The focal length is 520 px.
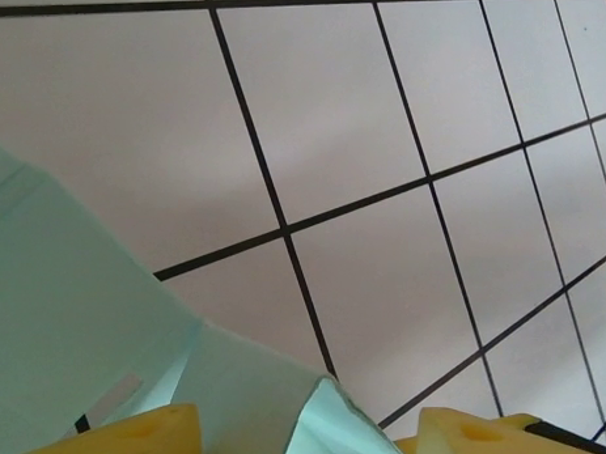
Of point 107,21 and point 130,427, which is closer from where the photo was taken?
point 130,427

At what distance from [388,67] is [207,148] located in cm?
12.0

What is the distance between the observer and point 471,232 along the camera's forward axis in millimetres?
296

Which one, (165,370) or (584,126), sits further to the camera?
(584,126)

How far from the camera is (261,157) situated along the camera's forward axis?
0.727 feet

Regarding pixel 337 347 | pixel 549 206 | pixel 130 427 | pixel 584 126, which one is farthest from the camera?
pixel 584 126

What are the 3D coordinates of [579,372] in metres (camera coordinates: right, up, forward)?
(0.184, -0.097, 0.340)

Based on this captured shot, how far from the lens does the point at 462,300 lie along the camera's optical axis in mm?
283

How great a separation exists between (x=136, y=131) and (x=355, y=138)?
0.107m

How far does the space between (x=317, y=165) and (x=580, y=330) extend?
23.5cm

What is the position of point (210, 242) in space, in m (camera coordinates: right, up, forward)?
(-0.036, -0.006, 0.202)

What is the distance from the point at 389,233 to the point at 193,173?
0.345 feet

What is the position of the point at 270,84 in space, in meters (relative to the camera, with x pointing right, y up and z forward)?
(-0.014, 0.063, 0.230)

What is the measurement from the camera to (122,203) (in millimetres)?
185

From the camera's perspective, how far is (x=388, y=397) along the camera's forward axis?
24.2cm

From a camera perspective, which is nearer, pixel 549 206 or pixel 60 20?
pixel 60 20

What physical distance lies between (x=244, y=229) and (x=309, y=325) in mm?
50

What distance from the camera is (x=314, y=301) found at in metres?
0.226

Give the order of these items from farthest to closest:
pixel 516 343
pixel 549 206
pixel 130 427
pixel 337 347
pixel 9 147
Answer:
pixel 549 206, pixel 516 343, pixel 337 347, pixel 9 147, pixel 130 427

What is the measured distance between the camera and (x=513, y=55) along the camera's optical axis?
0.349 meters

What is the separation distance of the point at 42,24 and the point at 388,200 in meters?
0.166

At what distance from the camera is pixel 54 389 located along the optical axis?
16.6 cm

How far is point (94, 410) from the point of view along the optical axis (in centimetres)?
17.2
